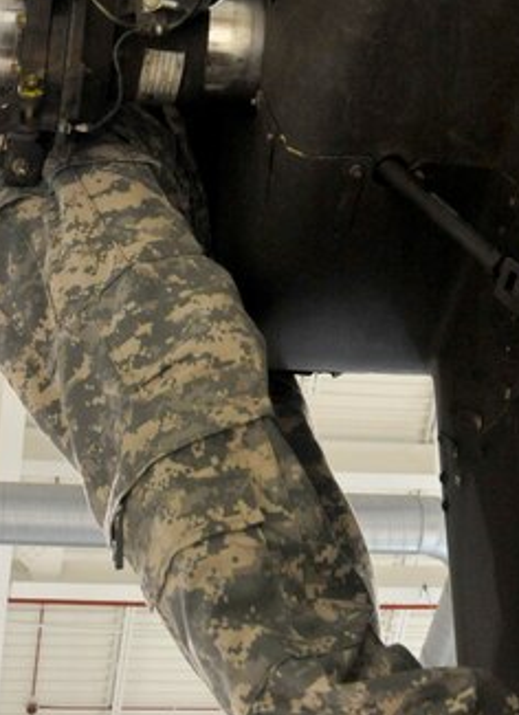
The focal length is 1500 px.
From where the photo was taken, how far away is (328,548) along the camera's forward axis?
1.99 meters

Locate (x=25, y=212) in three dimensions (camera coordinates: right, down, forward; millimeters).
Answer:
(-351, -219, 2250)

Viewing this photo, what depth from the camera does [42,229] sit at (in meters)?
2.22

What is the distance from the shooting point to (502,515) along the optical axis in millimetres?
2115

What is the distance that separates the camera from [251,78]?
7.33 feet

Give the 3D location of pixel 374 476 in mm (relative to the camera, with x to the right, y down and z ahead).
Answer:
(720, 732, 9384)

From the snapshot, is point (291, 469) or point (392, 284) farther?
point (392, 284)

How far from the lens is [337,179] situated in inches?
85.3

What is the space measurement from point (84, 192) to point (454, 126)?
0.55 m

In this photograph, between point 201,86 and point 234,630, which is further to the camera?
point 201,86

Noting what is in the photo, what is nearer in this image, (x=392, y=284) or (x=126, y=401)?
(x=126, y=401)

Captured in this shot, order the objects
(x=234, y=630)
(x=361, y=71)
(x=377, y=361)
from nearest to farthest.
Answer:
(x=234, y=630), (x=361, y=71), (x=377, y=361)

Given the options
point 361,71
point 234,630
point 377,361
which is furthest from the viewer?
point 377,361

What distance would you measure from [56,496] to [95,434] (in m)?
6.18

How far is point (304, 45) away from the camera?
213 centimetres

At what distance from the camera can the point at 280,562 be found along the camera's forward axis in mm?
1828

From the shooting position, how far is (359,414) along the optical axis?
31.6ft

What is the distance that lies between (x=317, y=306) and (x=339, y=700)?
0.86 metres

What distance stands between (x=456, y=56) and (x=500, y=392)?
1.57 ft

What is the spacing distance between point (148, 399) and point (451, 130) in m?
0.58

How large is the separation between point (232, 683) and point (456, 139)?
0.83 m

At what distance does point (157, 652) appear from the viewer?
389 inches

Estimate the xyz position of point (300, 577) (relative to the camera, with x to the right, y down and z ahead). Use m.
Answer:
(0.05, 0.26, 1.84)
